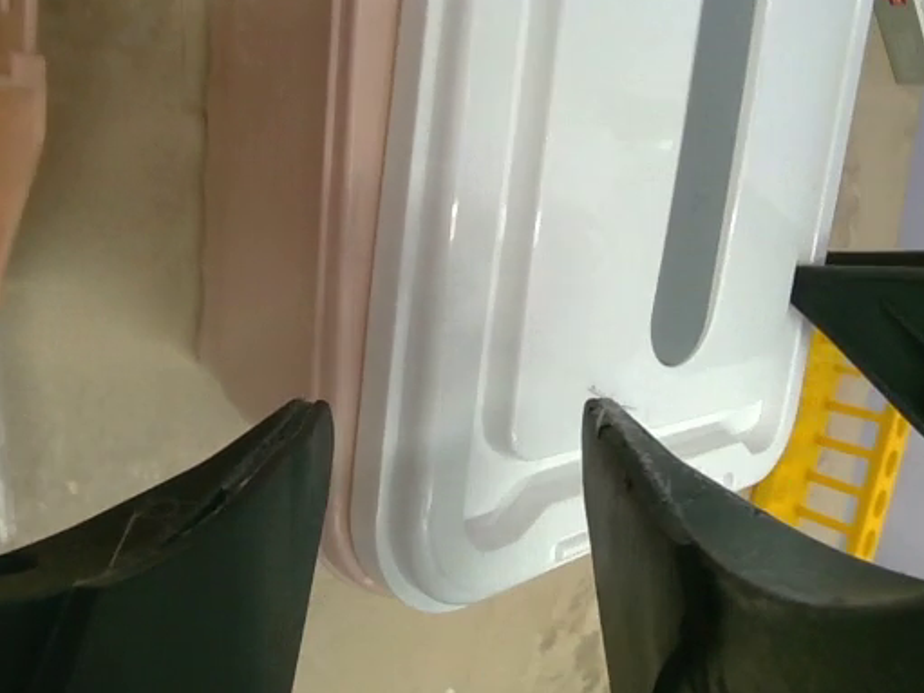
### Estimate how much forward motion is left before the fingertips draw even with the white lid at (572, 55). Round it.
around 8cm

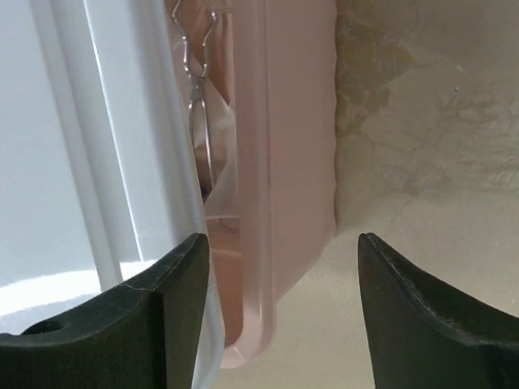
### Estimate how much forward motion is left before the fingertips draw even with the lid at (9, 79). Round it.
around 4cm

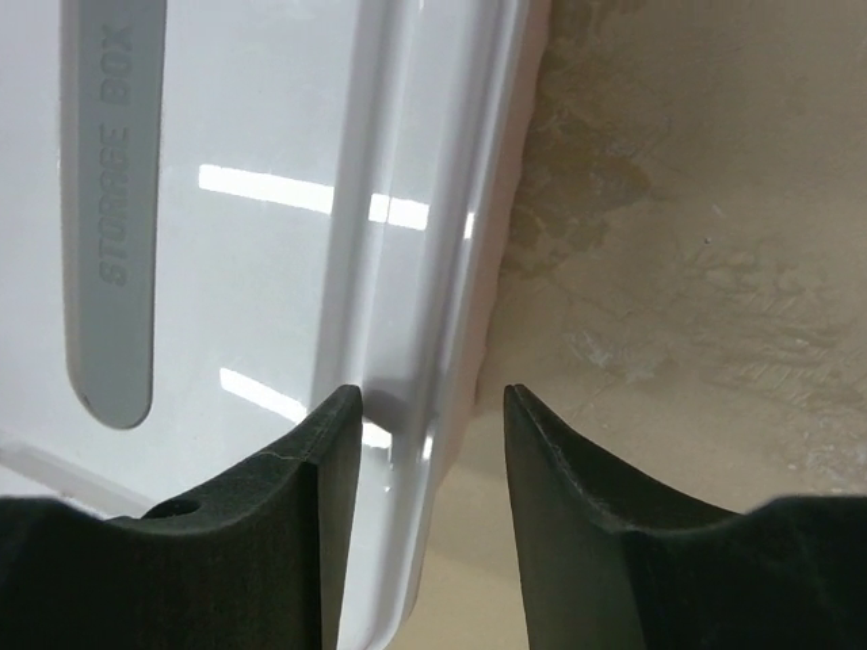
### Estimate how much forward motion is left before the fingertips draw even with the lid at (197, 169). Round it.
around 6cm

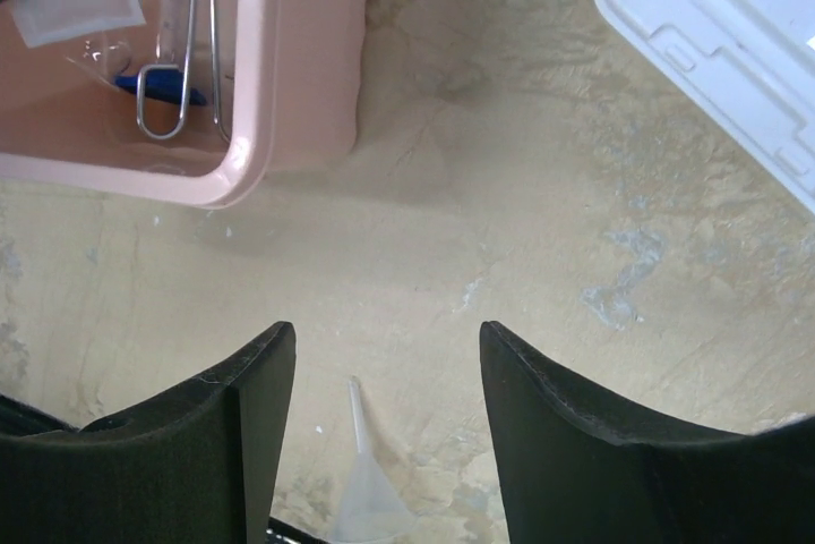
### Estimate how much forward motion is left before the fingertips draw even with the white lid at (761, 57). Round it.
around 15cm

